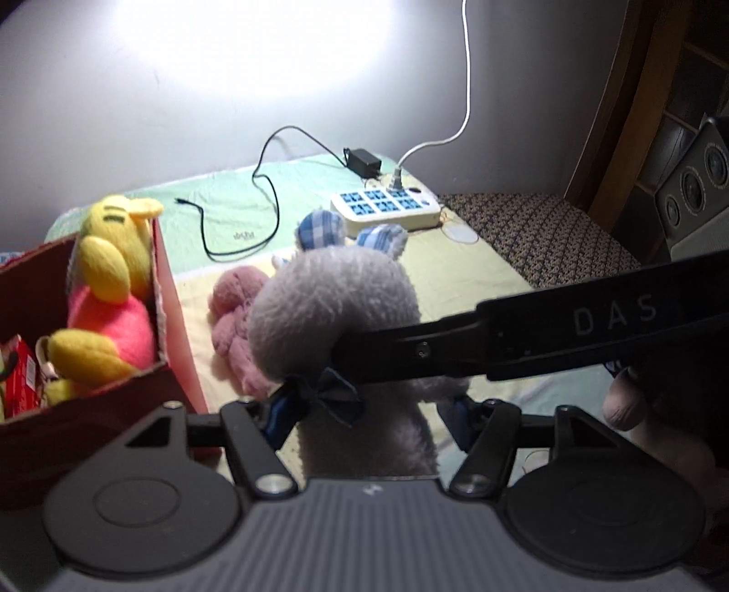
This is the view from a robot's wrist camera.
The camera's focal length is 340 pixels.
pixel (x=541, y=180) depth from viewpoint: 110.2 cm.
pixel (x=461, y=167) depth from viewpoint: 90.6 cm.
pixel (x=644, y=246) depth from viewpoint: 109.6 cm.
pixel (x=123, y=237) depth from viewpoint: 18.0 cm.
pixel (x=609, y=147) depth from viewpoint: 104.2 cm.
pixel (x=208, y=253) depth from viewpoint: 41.9 cm.
